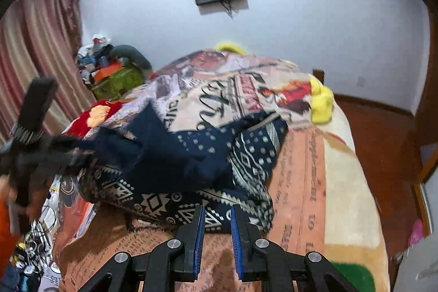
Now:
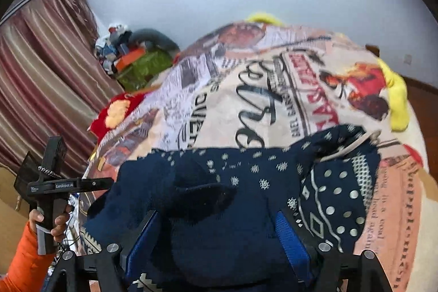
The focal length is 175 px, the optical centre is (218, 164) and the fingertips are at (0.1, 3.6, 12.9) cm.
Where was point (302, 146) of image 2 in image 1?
[235, 121]
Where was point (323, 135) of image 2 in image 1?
[249, 116]
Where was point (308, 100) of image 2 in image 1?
[245, 102]
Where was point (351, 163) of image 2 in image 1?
[265, 127]
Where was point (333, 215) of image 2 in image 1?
[254, 153]
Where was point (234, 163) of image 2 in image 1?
[194, 134]
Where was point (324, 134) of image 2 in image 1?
[250, 115]
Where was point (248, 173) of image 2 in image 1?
[203, 137]
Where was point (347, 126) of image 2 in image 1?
[265, 111]
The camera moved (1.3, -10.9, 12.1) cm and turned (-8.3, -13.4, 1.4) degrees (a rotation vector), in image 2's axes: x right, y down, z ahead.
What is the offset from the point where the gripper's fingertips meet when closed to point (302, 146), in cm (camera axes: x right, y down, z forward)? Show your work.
Same point in image 1: (235, 121)
Lens distortion: small
Corrected for the turn = (235, 121) rotated by (8.3, 13.4, -1.4) degrees = (279, 89)
Parallax in y = 89 - 146 = -57 px
Pixels from centre = 89 - 164 = -75 px
Depth = (focal length * move down - pixels from centre * move ahead) / parallax = (175 * (-10.9) - (-75) * 12.1) / (-57) = (-1907.5 - (-907.5)) / (-57) = -1000 / (-57) = 17.5 cm
Right of the camera ~ 9.3 cm
Down from the camera ~ -1.9 cm
Offset = (right, down, depth) - fingertips = (9.3, -1.9, 17.5) - (0.1, 3.6, 12.9) = (9.2, -5.5, 4.6) cm
Would the fingertips close on that exact spot? no
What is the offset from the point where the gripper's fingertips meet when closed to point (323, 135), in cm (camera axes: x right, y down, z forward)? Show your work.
Same point in image 1: (249, 116)
Lens distortion: large, but it mostly cancels out here
Corrected for the turn = (249, 116) rotated by (8.3, 13.4, -1.4) degrees = (295, 81)
Parallax in y = 81 - 135 = -54 px
Pixels from centre = 81 - 164 = -83 px
Depth = (focal length * move down - pixels from centre * move ahead) / parallax = (175 * (-10.9) - (-83) * 12.1) / (-54) = (-1907.5 - (-1004.3)) / (-54) = -903.2 / (-54) = 16.7 cm
Right of the camera ~ 11.7 cm
Down from the camera ~ -3.3 cm
Offset = (right, down, depth) - fingertips = (11.7, -3.3, 16.7) - (0.1, 3.6, 12.9) = (11.6, -6.9, 3.8) cm
Would the fingertips close on that exact spot? no
